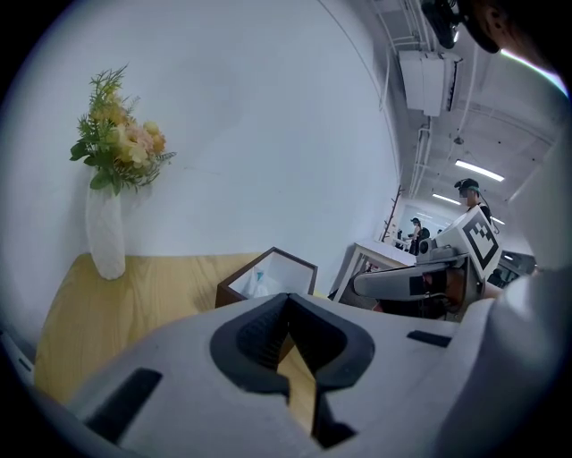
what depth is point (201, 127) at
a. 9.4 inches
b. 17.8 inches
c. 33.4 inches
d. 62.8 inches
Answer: a. 9.4 inches
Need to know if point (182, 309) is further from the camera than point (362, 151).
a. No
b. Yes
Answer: a. No
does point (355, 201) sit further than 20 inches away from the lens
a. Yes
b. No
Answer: a. Yes
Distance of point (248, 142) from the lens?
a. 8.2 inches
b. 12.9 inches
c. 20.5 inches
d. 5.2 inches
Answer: b. 12.9 inches
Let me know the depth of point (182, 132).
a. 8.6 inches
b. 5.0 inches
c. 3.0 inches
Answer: a. 8.6 inches
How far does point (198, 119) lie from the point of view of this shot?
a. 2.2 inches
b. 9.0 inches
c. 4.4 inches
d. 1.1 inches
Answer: b. 9.0 inches
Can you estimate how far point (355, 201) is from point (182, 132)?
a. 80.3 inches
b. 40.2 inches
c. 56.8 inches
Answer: b. 40.2 inches
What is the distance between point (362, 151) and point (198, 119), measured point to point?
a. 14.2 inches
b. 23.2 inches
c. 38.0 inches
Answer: c. 38.0 inches
